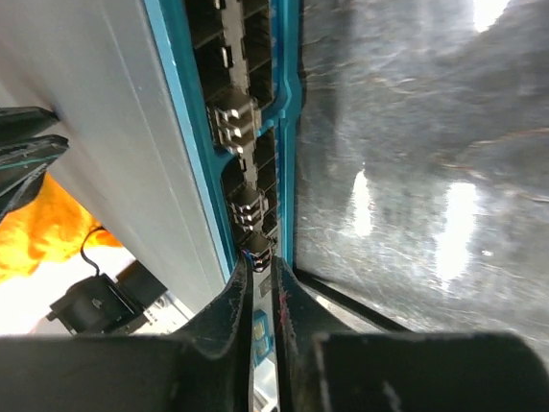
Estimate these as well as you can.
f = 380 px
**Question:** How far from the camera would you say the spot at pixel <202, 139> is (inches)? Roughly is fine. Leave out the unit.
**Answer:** 4

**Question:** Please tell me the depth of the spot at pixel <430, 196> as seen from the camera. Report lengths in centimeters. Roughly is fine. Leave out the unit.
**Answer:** 11

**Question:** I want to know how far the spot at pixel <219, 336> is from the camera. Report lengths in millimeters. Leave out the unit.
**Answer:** 73

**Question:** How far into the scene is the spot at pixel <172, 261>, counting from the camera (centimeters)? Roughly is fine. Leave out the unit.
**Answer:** 22

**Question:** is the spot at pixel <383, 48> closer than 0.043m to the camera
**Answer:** No

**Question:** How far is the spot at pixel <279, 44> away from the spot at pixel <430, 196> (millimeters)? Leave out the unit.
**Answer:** 63

